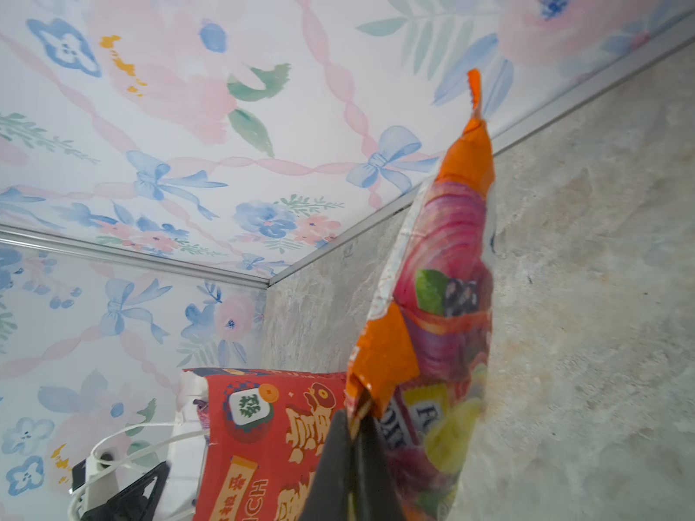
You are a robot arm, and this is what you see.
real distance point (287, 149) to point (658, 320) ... 45.5 centimeters
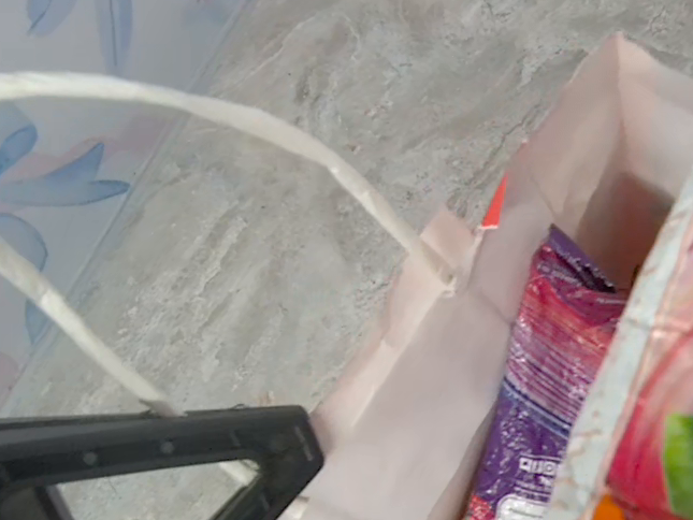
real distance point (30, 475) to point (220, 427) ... 3.7 centimeters
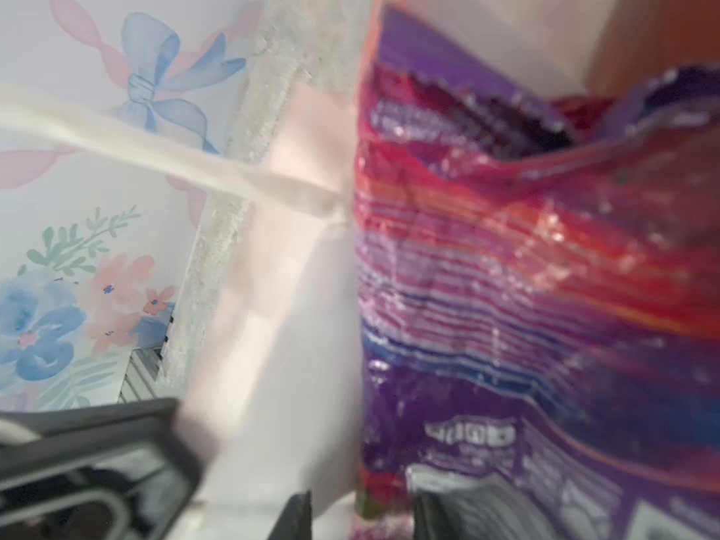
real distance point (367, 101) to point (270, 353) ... 4.2 centimeters
